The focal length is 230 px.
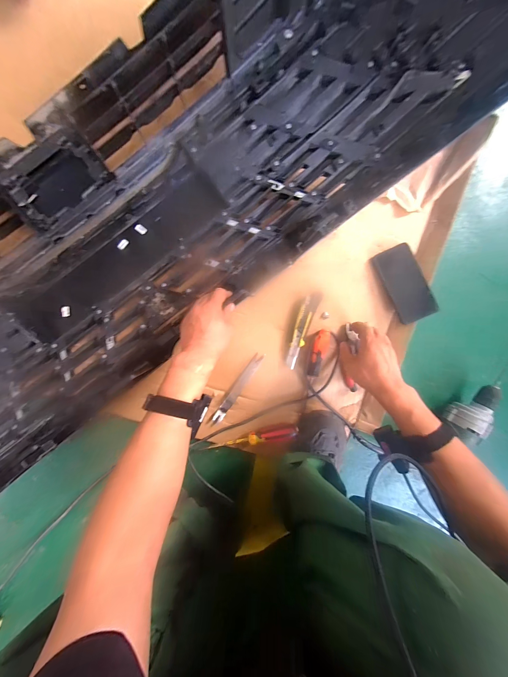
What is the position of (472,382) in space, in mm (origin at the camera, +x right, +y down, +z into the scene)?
(504, 101, 541)

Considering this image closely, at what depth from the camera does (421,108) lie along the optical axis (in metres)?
0.40

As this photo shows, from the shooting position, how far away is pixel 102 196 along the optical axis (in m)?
0.44

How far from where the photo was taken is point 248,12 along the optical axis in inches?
15.50

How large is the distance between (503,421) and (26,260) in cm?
173.1

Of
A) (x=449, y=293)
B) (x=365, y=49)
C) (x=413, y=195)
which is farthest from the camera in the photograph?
(x=449, y=293)

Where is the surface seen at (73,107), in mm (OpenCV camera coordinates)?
(-318, -408, 413)

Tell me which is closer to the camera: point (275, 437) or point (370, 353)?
point (370, 353)

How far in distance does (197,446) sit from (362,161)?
666 millimetres

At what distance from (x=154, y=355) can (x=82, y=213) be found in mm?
299

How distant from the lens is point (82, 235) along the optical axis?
0.47 meters

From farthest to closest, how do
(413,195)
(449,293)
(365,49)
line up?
(449,293), (413,195), (365,49)

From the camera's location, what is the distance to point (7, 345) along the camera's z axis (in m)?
0.43

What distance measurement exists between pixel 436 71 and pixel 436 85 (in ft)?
0.06

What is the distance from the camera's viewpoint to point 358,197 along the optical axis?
1.505ft

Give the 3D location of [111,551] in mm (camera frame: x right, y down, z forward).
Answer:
(-134, 200, 220)

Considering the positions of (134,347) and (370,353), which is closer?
(370,353)

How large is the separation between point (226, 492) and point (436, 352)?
1.943ft

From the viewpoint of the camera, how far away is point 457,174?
0.48 metres

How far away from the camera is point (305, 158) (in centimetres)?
44.7

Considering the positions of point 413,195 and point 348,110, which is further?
point 413,195

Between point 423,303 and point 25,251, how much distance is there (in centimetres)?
78.6

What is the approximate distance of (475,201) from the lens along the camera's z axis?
0.53 meters
